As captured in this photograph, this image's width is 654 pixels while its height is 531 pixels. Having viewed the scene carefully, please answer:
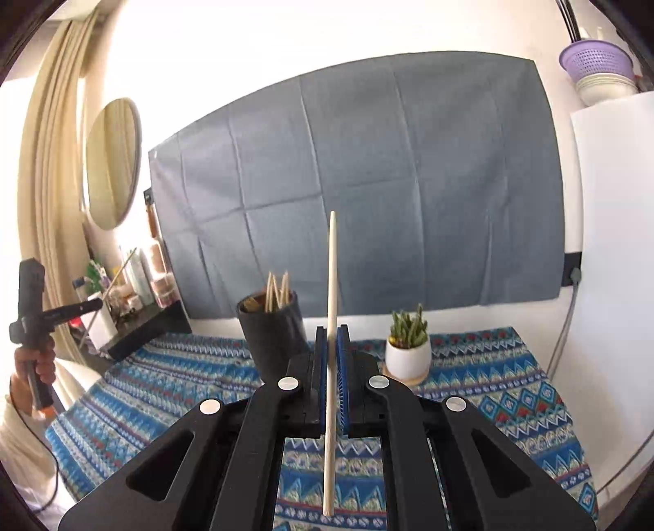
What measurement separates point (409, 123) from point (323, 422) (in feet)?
1.79

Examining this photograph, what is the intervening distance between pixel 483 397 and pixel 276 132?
67.3 cm

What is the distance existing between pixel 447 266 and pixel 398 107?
36.7 cm

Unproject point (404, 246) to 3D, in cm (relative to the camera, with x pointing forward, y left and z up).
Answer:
(53.1, -17.1, 5.7)

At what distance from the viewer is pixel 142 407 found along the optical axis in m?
0.37

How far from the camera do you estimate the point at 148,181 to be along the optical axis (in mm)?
678

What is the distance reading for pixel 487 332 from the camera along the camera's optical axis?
0.44 m

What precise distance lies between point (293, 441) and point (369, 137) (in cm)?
57.5

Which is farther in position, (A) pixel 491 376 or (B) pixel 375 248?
(B) pixel 375 248

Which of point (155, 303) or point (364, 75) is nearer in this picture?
point (364, 75)

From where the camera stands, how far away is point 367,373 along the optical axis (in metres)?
0.09

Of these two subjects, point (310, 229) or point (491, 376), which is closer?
point (491, 376)

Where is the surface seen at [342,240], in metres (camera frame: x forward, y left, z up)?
(0.565, -0.038, 0.071)

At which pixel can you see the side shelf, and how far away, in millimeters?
[151, 328], 667 millimeters

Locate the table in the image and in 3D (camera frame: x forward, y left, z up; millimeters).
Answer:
(491,368), at (348, -289, -168)

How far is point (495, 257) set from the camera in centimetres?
48.0

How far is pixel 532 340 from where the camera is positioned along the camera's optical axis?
1.635ft

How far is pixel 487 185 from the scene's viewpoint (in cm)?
43.7

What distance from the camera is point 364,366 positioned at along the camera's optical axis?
0.306 ft
